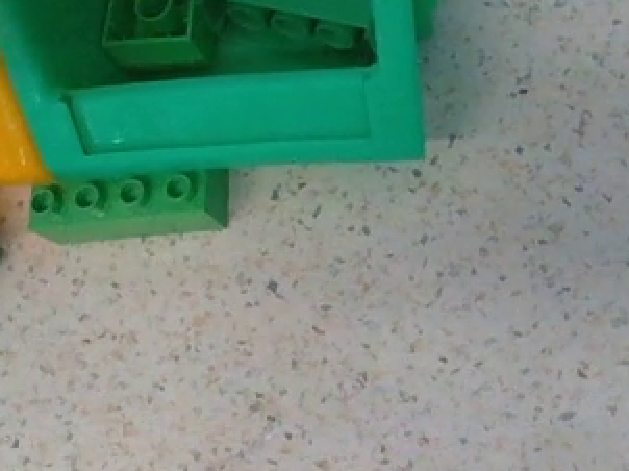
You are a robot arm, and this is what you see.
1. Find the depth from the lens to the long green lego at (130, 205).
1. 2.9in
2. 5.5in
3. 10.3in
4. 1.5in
3.
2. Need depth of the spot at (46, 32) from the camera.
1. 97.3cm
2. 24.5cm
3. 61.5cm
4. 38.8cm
2.
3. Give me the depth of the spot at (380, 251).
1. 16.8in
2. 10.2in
2.
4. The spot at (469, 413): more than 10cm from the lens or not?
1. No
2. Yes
2.
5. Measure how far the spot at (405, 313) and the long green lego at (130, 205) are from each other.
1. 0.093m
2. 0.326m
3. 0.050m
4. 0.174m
1.
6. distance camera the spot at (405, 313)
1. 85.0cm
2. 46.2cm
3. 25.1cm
3.
